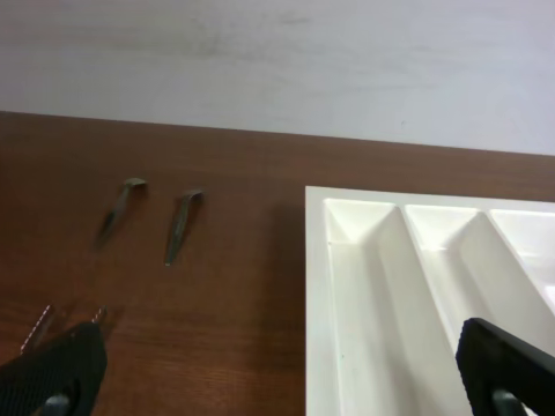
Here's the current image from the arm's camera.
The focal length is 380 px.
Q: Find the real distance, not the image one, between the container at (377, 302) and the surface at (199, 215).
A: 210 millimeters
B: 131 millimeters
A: A
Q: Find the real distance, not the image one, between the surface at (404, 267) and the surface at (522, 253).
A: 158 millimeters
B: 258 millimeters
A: A
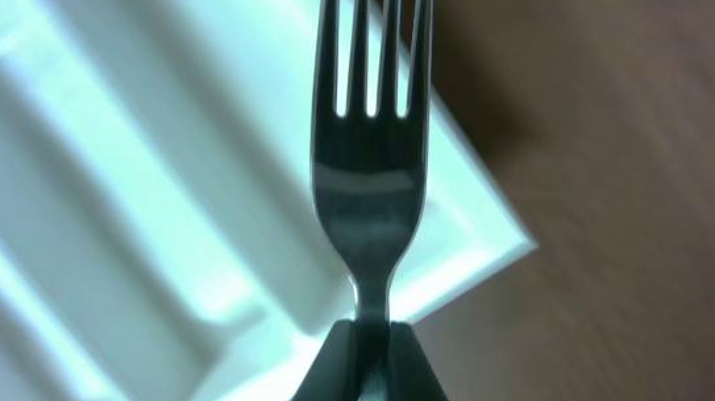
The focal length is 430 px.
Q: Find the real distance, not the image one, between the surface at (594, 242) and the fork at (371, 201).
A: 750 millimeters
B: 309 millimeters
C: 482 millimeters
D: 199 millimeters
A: D
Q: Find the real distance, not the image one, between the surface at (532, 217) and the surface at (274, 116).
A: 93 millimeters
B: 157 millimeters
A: B
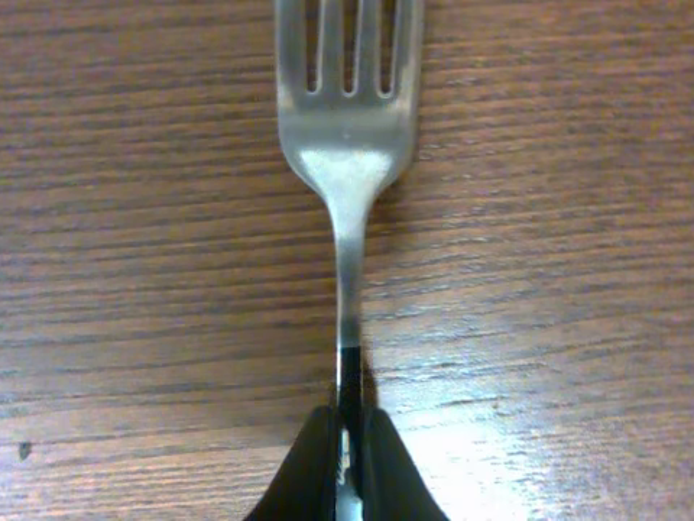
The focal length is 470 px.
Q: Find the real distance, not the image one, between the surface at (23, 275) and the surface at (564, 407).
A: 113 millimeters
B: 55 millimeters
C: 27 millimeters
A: A
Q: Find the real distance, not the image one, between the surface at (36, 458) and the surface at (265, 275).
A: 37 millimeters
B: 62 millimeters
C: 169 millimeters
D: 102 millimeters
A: B
